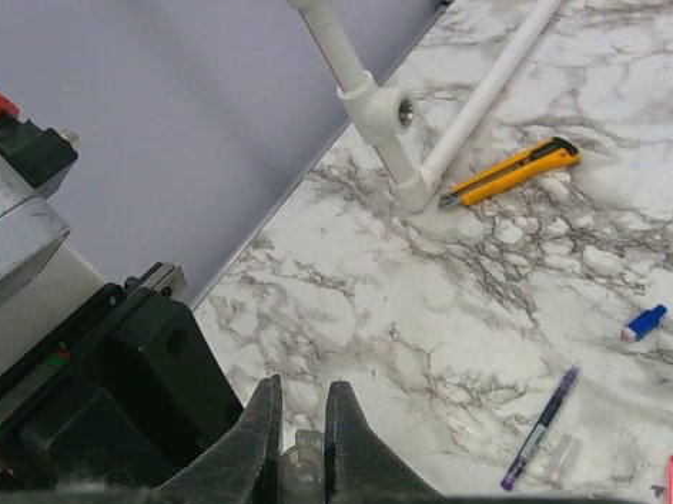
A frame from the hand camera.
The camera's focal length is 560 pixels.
the loose blue cap at pixel (646, 323) left-right relation to gripper: right
required lateral move for the purple-blue pen: right
the purple-blue pen observed depth: 446 millimetres
the translucent pen cap at pixel (301, 479) separation from fingertips: 27 millimetres
